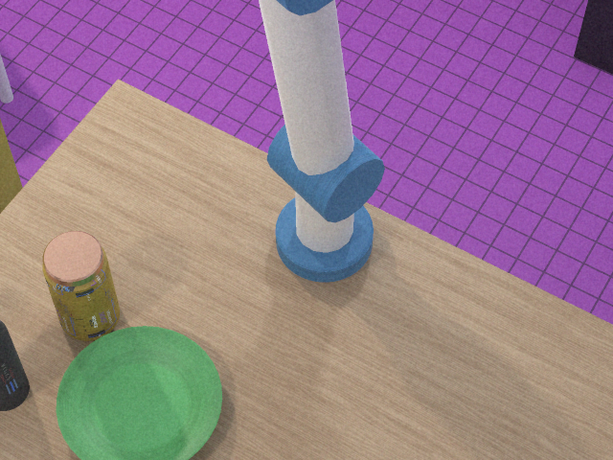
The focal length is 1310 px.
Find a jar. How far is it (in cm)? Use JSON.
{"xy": [80, 286], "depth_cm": 159.0}
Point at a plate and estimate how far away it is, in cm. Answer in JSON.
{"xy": [139, 397], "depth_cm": 165.6}
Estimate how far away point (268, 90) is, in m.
2.80
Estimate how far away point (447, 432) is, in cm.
163.4
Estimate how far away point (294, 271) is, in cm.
174.9
